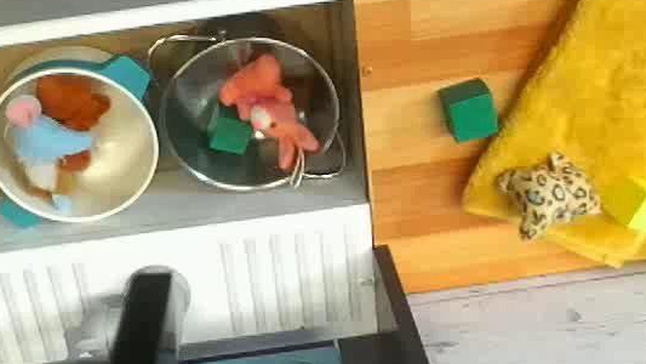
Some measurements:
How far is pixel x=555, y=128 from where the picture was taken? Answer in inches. Roughly 24.7 inches from the viewpoint.
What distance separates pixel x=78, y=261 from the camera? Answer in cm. It's roughly 64.8 centimeters from the lens.
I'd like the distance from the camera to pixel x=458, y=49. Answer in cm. Estimated at 59.7 centimeters.
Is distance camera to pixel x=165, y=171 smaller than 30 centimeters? No.
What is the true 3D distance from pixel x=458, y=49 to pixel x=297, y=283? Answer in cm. Approximately 20.9 centimeters.
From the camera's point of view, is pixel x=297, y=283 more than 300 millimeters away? Yes.
